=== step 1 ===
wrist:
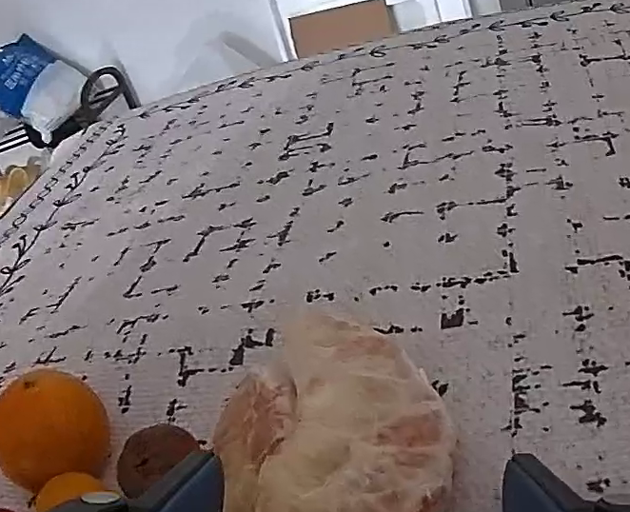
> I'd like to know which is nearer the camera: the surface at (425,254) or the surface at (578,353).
The surface at (578,353), I think.
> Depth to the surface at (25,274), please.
Approximately 36.3 cm.
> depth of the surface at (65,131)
About 183.9 cm from the camera.
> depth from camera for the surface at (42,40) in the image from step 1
The camera is 187.2 cm from the surface at (42,40) in the image from step 1.
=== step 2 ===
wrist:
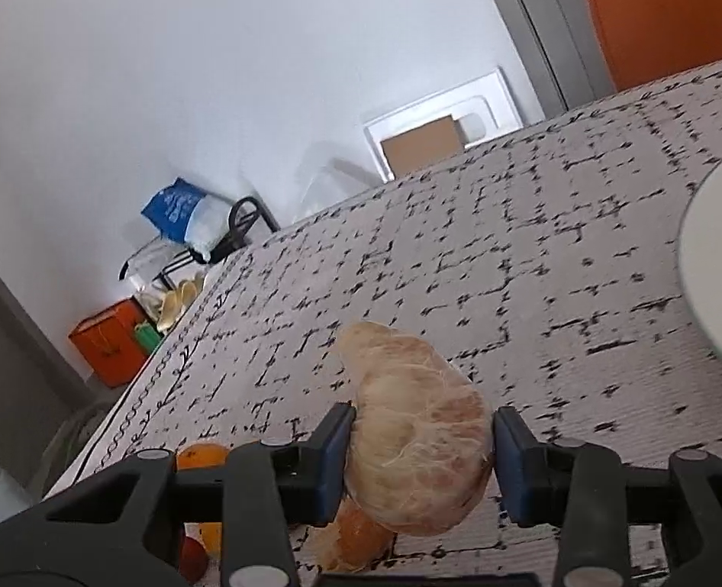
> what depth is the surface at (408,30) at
It's about 156.0 cm away.
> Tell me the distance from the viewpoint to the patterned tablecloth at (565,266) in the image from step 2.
About 27.3 cm.
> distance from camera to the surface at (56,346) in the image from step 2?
Depth: 258.3 cm.
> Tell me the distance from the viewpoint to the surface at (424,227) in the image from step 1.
25.8 cm or so.
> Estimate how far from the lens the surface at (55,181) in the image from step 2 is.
Approximately 214.9 cm.
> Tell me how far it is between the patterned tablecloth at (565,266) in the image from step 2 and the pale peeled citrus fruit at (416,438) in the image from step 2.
They're about 18.6 cm apart.
